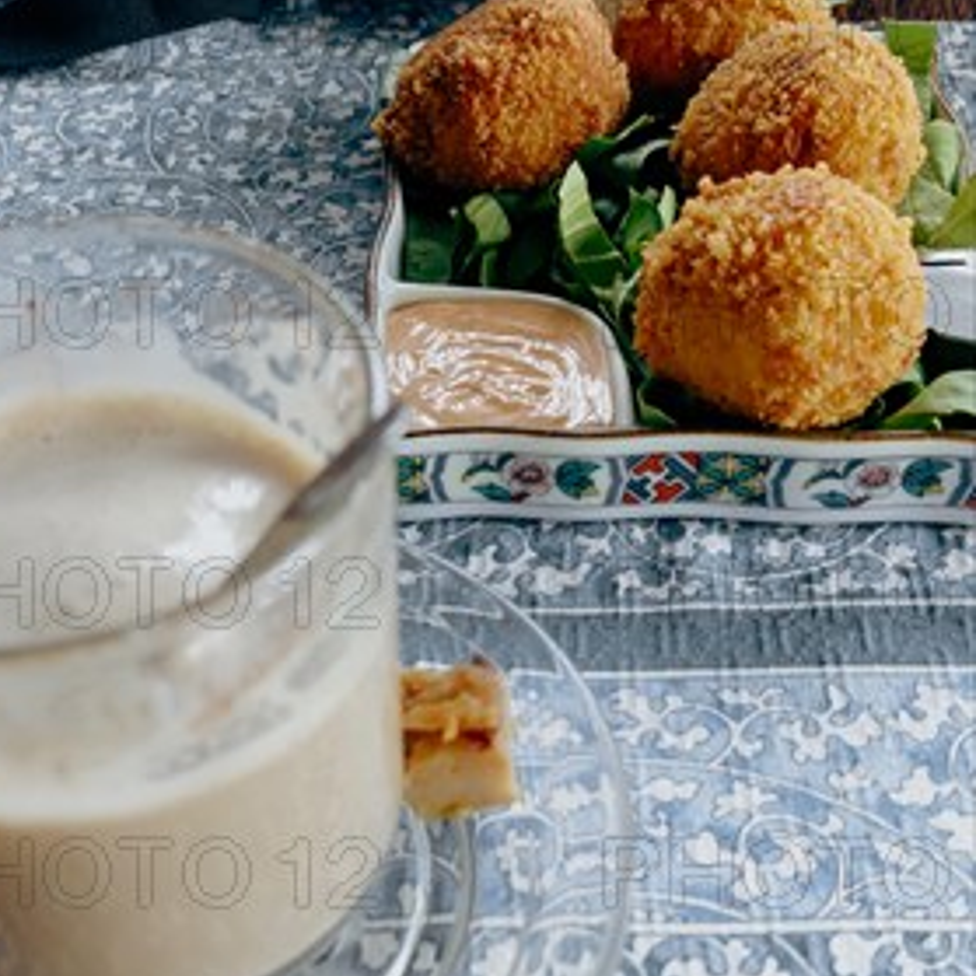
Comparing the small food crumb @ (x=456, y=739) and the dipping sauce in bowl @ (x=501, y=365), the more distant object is the dipping sauce in bowl.
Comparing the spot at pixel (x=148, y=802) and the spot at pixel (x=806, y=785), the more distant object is the spot at pixel (x=806, y=785).
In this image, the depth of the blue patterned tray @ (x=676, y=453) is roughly 53.2cm.
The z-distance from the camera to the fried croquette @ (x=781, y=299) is 53.3cm.
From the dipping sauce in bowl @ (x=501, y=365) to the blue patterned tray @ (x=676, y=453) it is 5.2cm.
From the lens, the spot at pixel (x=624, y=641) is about 52.0cm away.
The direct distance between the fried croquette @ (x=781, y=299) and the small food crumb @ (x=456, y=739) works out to 13.0cm.
